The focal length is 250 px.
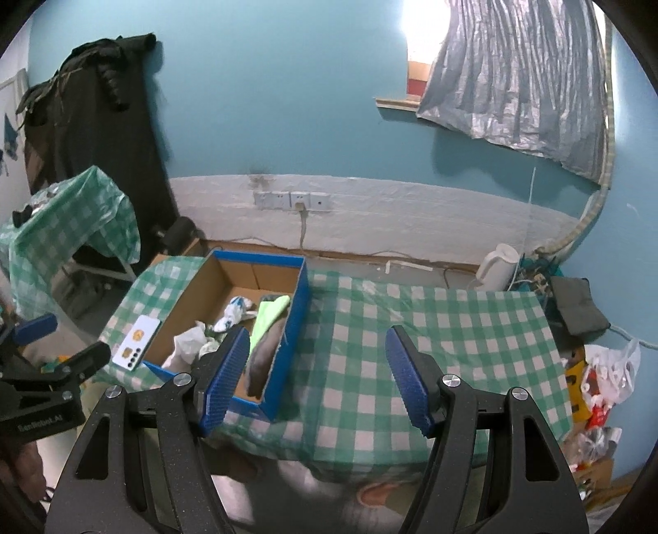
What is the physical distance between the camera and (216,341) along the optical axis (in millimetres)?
441

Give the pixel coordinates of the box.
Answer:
(293, 321)

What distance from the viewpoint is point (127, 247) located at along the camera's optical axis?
72.7 cm

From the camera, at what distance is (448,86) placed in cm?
58.3

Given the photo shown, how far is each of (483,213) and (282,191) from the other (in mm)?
884

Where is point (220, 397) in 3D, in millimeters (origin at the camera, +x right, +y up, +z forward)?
(-35, -47, 76)

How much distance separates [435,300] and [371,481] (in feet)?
1.36

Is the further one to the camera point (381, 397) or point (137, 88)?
point (137, 88)

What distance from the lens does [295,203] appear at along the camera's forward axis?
108.1 cm

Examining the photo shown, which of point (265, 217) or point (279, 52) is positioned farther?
point (265, 217)

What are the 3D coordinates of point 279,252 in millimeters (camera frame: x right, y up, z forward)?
(-192, 70, 1274)

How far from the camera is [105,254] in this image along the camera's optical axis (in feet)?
2.37

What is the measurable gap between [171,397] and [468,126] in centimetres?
95.4

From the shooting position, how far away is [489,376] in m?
0.40

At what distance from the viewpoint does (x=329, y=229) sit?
3.731 feet

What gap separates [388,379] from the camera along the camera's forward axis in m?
0.42

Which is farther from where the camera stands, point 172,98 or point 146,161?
point 146,161

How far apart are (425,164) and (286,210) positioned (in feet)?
2.06
